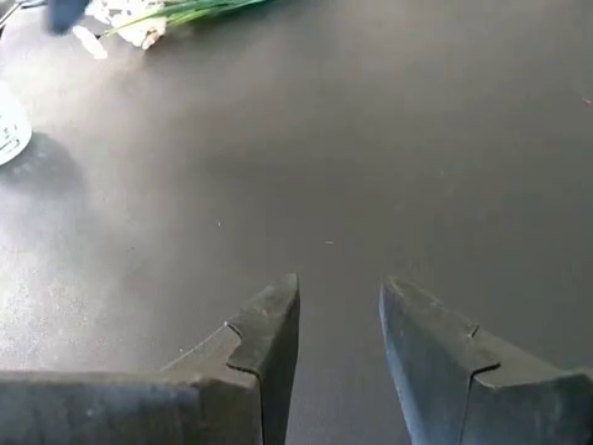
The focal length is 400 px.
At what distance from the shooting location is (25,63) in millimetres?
466

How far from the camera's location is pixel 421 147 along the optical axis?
0.234 meters

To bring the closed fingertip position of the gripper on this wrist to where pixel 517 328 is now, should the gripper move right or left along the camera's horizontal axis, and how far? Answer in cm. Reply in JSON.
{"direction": "right", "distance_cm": 7.9}

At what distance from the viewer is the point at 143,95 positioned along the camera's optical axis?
0.353 metres

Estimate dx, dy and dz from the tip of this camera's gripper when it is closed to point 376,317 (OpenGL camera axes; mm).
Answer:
(23, -23, -74)

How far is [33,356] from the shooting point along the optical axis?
8.75 inches

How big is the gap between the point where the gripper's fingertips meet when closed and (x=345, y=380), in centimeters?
7.8

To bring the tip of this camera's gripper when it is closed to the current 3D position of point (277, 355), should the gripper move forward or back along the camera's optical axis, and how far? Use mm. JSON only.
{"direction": "back", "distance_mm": 45}

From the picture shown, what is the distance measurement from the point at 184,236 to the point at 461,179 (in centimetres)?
16.3

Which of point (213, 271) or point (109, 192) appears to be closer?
point (213, 271)

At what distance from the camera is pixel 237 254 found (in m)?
0.225

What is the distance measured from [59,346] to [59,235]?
8.6 centimetres

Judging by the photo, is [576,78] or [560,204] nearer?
[560,204]

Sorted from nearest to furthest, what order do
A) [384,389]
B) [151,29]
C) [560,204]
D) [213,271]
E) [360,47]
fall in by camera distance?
[384,389] < [560,204] < [213,271] < [360,47] < [151,29]

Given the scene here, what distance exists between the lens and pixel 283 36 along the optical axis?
1.149 ft

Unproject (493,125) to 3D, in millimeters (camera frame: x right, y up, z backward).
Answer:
(115, 57, -230)

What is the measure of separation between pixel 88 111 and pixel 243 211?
0.716ft

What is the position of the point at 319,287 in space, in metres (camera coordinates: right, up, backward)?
(0.012, -0.032, -0.200)

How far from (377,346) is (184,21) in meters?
0.383

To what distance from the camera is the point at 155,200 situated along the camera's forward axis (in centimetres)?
27.0

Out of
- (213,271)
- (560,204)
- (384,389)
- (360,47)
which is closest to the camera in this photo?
(384,389)

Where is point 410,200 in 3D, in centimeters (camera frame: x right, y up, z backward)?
(6.2, 1.2, -21.5)

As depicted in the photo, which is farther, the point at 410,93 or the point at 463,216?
the point at 410,93

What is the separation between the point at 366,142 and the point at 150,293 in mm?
156

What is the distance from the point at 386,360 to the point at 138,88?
0.320 m

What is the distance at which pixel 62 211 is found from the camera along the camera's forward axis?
0.290m

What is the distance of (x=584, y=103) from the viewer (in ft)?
0.727
